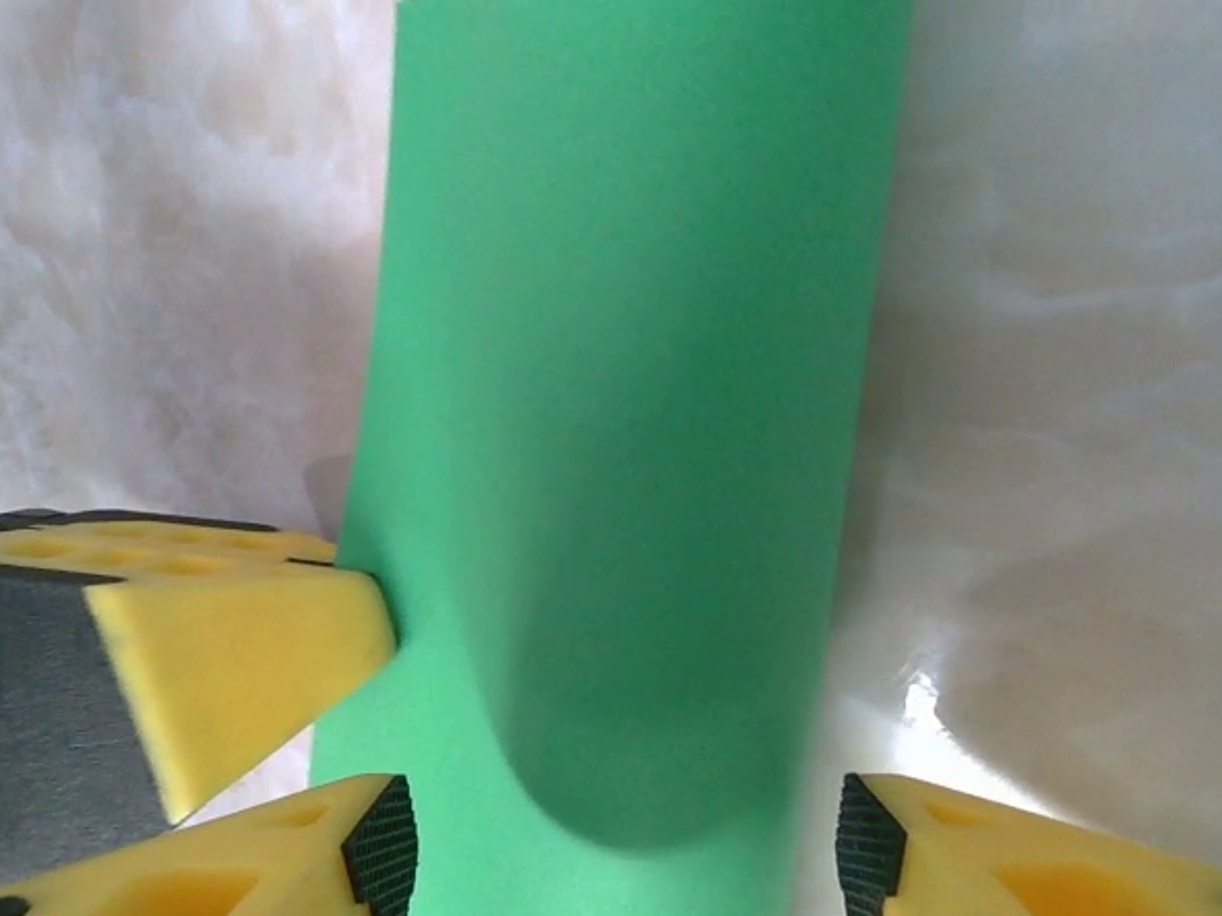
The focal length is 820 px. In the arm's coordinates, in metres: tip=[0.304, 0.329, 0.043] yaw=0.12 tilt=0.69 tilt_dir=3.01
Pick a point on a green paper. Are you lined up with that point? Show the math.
Green paper: at (637, 187)
Where the gripper would land, going straight down: (728, 730)
Offset right in the picture ~ -0.016 m
Offset up in the picture ~ 0.069 m
Picture right, in the arm's axes = (cos(yaw), sin(yaw)) = (cos(0.12), sin(0.12)) = (0.993, 0.120)
Picture up, in the arm's axes = (-sin(yaw), cos(yaw)) = (-0.120, 0.993)
Move = offset right * picture right + offset up * picture up = -0.016 * (0.993, 0.120) + 0.069 * (-0.120, 0.993) = (-0.024, 0.067) m
Goal = tip + move = (0.304, 0.329) + (-0.024, 0.067) = (0.280, 0.396) m
Distance to move = sqrt((-0.024)**2 + 0.067**2) = 0.071 m
Lined up (within 0.02 m)? 0.071 >= 0.02, so no
